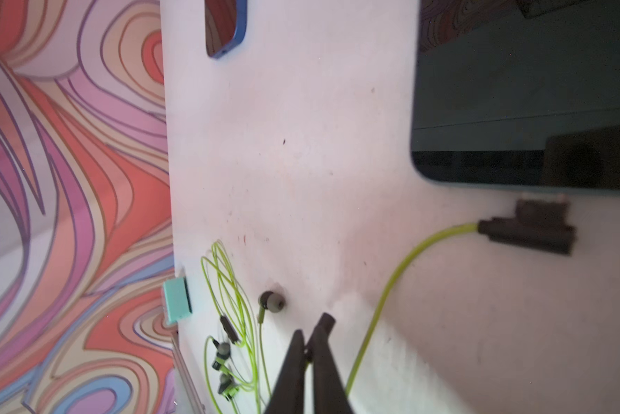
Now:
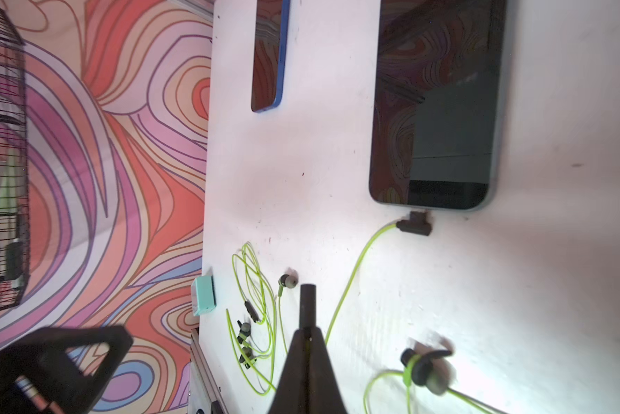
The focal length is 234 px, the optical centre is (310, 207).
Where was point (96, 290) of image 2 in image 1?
[43, 304]
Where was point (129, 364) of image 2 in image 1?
[99, 381]
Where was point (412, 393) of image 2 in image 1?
out of view
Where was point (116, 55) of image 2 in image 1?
out of view
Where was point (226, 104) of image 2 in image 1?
[180, 57]
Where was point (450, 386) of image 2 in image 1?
out of view
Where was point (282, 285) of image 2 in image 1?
[263, 308]
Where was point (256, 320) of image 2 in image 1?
[235, 341]
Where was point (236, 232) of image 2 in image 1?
[204, 227]
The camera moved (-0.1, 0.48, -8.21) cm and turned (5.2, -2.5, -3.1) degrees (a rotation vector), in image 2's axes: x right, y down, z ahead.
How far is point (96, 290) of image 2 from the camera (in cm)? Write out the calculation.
Same point in image 1: (43, 304)
Lens distortion: small, but non-square pixels can throw off triangulation
Estimated depth ≈ 47.8 cm
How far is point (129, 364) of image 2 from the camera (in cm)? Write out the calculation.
Same point in image 1: (99, 381)
Lens distortion: small, but non-square pixels can throw off triangulation
Estimated depth ≈ 52.1 cm
